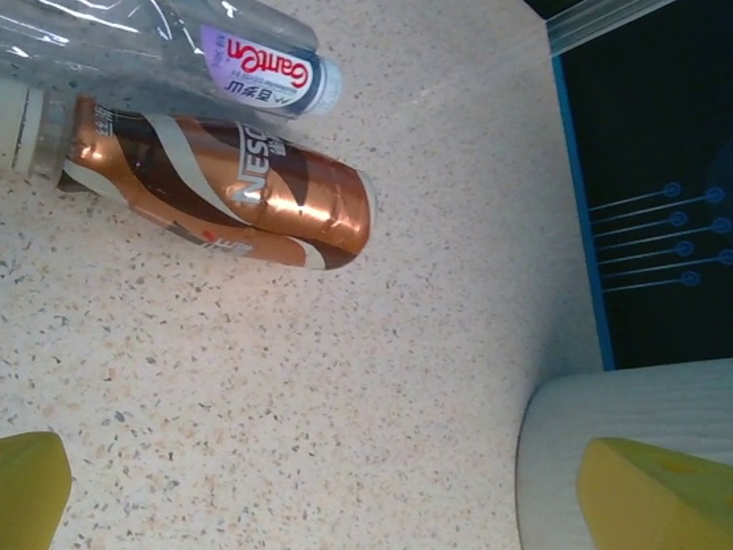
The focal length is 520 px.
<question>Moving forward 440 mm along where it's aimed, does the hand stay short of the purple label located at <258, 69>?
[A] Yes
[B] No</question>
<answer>[B]</answer>
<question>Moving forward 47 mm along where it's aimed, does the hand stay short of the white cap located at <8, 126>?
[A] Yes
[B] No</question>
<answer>[A]</answer>
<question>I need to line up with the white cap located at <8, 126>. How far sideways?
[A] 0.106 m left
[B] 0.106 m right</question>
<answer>[A]</answer>
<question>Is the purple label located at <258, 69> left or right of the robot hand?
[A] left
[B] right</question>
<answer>[A]</answer>
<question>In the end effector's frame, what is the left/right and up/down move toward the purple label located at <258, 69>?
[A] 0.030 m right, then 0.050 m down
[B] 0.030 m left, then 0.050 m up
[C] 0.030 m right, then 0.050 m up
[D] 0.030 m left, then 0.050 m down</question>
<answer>[B]</answer>
